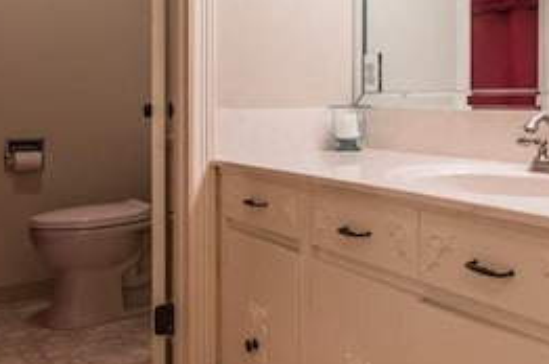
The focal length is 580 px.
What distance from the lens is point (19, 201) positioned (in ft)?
9.98

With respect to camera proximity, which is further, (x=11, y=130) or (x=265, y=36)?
(x=11, y=130)

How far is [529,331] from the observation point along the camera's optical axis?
0.83 metres

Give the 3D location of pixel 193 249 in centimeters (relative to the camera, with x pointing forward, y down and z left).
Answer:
(177, 18, 21)

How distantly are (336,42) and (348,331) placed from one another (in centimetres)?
104

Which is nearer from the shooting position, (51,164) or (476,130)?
(476,130)

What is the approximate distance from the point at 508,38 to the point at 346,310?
89 cm

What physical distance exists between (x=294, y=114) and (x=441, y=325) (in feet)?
3.32

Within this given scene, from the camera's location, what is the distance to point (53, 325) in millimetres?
2745

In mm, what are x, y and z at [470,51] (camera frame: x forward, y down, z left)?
(1645, -392, -587)

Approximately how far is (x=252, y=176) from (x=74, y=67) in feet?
6.03

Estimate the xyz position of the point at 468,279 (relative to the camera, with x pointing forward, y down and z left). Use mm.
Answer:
(920, 158, -315)

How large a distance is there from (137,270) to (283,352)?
1.65 m

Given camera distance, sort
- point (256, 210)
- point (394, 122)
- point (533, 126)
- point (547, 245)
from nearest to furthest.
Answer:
point (547, 245) → point (533, 126) → point (256, 210) → point (394, 122)

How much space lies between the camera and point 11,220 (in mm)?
3040

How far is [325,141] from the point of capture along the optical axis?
1930 mm

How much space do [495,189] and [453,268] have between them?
43cm

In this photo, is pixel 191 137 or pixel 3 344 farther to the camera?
pixel 3 344

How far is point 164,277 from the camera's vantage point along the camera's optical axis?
184 cm

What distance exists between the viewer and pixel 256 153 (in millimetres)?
1802

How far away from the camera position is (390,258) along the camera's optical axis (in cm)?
109

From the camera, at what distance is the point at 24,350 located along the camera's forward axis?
2.54 metres

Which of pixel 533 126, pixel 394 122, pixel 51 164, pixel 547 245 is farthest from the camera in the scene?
pixel 51 164
